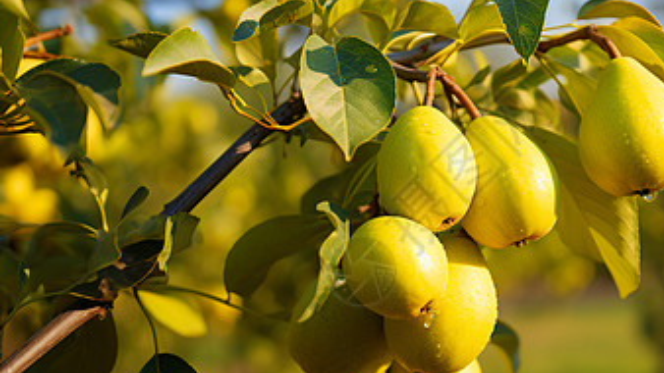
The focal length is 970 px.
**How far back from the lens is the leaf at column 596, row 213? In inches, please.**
It's about 22.7 inches away.

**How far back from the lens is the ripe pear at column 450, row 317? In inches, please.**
It's about 19.5 inches away.

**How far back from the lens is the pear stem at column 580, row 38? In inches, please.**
It's about 22.0 inches away.

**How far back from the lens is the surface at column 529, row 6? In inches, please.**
It's about 19.6 inches away.

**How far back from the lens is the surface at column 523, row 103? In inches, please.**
It's about 24.9 inches away.

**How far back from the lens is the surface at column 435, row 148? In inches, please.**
It's about 18.9 inches away.

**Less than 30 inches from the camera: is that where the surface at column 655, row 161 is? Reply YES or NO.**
YES.

